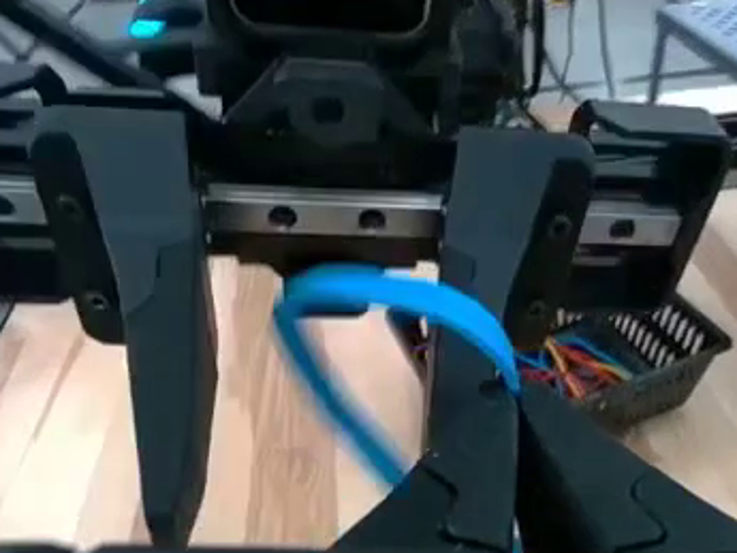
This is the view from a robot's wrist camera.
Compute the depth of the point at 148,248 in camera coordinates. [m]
Depth: 0.128 meters.
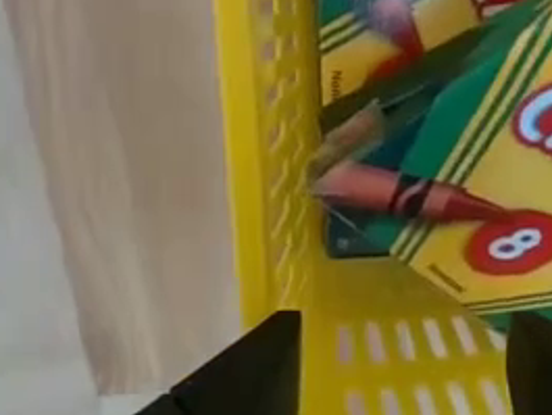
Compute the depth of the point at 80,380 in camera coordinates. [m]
Depth: 0.176 meters.
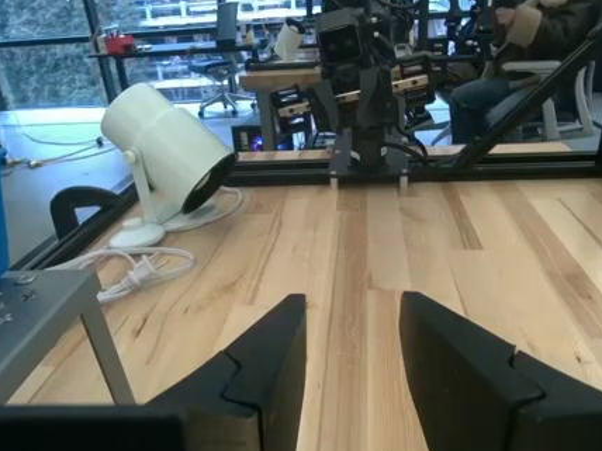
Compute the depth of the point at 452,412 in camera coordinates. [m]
Depth: 0.075 meters.
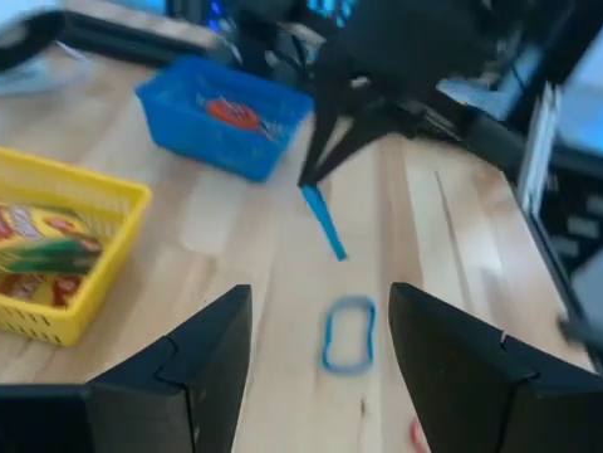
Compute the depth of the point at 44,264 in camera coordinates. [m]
Depth: 0.232 meters.
